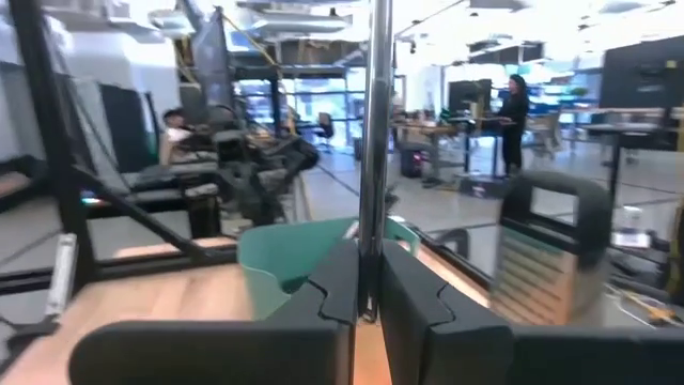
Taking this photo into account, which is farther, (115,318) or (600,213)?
(115,318)

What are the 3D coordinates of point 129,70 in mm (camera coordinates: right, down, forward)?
(-2954, -1754, 4832)

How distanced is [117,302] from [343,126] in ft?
17.080

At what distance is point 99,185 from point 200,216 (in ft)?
1.846

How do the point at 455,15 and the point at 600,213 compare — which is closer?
the point at 600,213

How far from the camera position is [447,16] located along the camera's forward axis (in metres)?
5.188

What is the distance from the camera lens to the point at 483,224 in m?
3.411

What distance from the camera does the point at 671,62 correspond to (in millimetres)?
2053

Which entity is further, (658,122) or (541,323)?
(658,122)

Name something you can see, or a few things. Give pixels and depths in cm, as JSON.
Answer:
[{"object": "slim silver table knife", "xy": [371, 160], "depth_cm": 9.2}]

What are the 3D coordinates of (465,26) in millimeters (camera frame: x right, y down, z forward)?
(1916, -2561, 5229)

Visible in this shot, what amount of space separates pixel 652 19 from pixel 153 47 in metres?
6.539

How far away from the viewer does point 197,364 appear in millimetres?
36

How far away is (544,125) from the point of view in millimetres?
4781

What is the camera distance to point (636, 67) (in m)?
2.255

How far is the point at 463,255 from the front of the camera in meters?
0.781

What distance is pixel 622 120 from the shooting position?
2474mm

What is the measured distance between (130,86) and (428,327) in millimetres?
5873
